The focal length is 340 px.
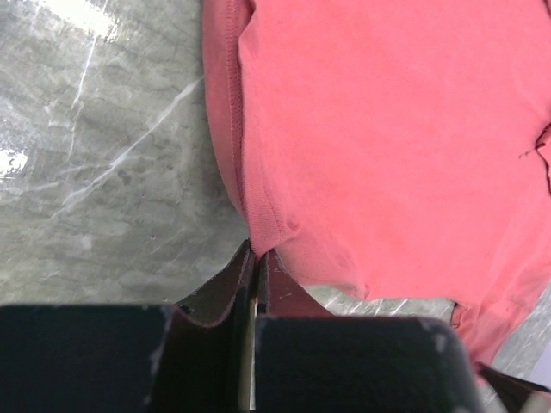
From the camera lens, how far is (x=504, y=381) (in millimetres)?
388

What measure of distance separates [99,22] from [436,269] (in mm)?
340

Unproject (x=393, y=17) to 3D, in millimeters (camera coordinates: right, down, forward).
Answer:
(81, -130, 227)

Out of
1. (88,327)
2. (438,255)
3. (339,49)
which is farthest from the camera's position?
(438,255)

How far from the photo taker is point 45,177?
0.532 ft

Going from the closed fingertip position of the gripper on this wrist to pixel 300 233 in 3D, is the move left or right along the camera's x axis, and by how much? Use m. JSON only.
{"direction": "right", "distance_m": 0.023}

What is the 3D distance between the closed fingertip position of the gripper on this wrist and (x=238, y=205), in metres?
0.050

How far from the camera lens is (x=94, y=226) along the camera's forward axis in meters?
0.180

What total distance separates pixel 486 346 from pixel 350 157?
15.37 inches

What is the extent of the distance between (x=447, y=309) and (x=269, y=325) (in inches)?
16.55

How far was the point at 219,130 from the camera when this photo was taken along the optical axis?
182 mm

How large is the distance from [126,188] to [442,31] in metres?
0.251

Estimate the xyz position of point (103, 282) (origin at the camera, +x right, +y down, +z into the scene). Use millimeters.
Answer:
(-98, 42, 191)

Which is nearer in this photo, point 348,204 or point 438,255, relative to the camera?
point 348,204

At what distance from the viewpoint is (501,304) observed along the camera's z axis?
44.3cm

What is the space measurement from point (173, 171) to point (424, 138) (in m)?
0.203

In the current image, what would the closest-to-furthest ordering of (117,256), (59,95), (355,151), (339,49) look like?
(59,95) → (117,256) → (339,49) → (355,151)

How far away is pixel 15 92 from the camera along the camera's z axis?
5.78 inches

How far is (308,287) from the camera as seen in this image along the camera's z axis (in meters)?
0.270

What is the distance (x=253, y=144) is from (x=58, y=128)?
94mm

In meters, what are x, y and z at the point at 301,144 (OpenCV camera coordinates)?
(0.018, -0.042, 0.219)

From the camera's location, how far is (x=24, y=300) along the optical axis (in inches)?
6.87

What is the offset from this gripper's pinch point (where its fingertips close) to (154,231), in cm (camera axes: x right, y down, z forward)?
(-6.4, -0.5, 4.7)

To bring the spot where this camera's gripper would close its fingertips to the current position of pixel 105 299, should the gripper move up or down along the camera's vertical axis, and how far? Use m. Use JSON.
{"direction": "down", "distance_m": 0.035}

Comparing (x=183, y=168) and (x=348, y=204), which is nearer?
(x=183, y=168)

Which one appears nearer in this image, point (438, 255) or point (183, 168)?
point (183, 168)

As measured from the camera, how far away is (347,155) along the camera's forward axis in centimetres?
24.1
